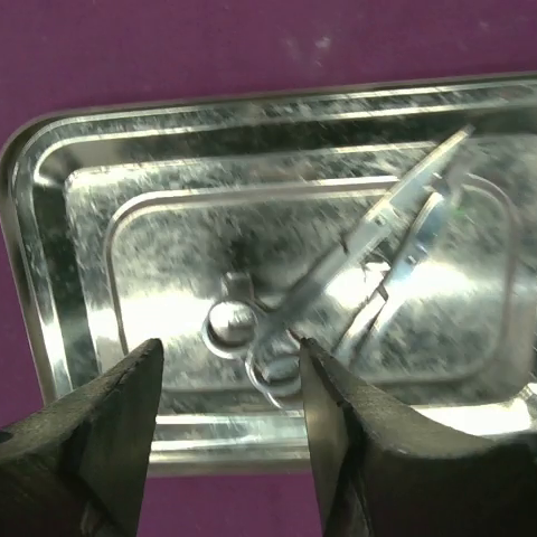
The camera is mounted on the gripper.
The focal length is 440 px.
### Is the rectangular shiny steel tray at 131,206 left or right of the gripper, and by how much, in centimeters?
4 centimeters to the left

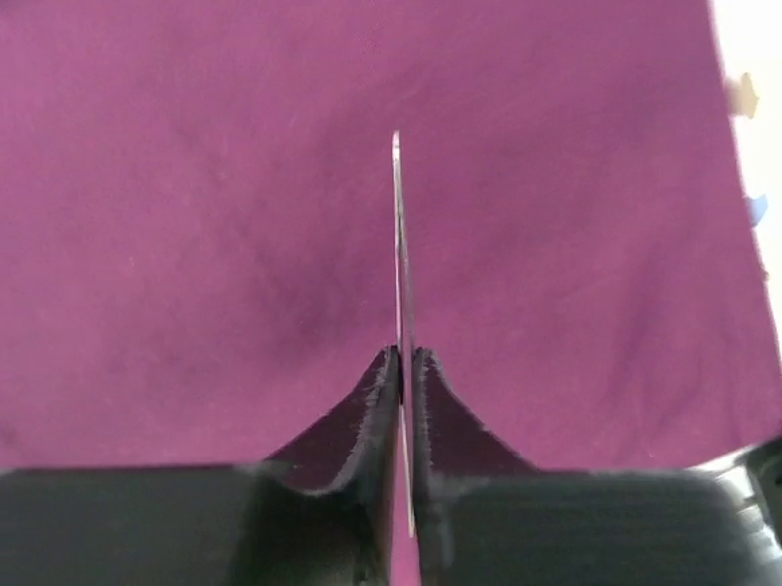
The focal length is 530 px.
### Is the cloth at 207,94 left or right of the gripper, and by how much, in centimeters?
7 centimeters to the left

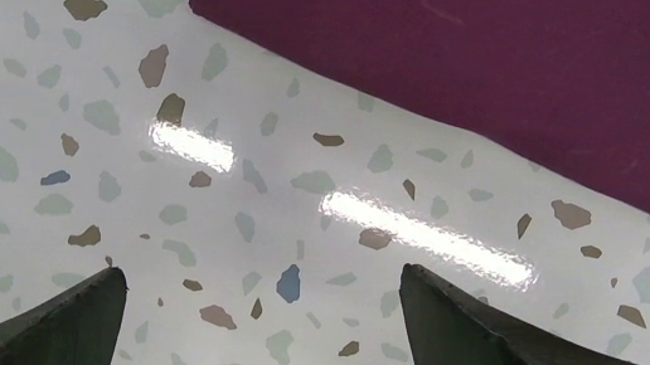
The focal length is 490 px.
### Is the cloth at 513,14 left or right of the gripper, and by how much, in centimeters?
10 centimeters to the right

